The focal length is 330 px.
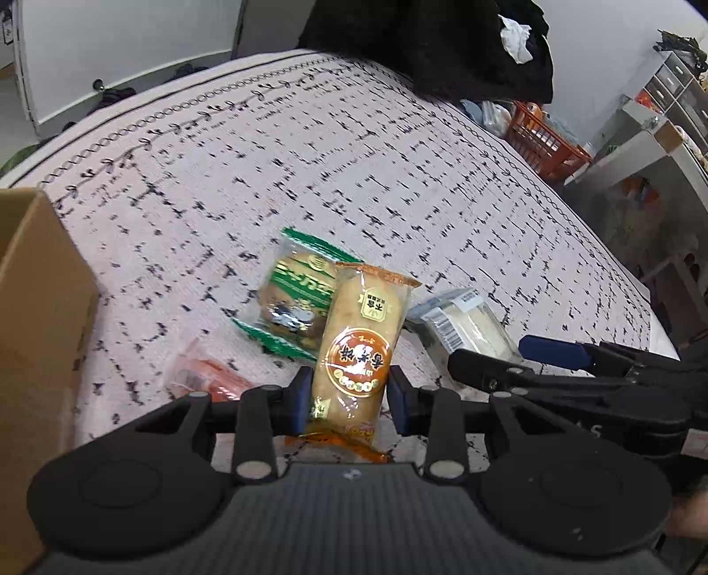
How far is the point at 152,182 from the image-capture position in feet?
0.73

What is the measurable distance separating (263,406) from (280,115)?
0.30 m

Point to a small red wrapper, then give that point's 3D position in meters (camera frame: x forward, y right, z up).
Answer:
[207,376], at (0.154, -0.073, -0.042)

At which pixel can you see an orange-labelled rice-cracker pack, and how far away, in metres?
[358,345], 0.133 metres

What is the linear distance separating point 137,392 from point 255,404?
0.384 feet

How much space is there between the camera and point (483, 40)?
0.38 meters

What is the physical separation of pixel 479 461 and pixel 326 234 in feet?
0.64

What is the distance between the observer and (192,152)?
0.24 metres

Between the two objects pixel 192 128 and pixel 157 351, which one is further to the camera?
pixel 192 128

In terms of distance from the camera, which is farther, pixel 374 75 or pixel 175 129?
pixel 374 75

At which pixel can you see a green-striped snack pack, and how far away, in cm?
(296,296), 19.0 cm

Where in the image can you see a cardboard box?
[40, 332]

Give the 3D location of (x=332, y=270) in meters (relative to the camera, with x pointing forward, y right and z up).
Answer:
(0.207, -0.012, 0.016)

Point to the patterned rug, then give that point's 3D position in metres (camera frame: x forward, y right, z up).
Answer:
(309, 155), at (0.278, -0.037, 0.127)

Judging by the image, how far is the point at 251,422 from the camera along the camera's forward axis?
79mm

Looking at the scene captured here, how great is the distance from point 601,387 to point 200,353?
0.21 metres

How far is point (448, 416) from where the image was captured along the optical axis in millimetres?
83

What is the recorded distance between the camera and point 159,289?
0.613 feet

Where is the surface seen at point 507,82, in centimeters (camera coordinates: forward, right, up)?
(45.8, 28.7, 38.8)

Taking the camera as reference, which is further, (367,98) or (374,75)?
(374,75)

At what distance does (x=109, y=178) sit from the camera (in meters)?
0.21

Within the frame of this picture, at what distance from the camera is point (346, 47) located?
15.18 inches
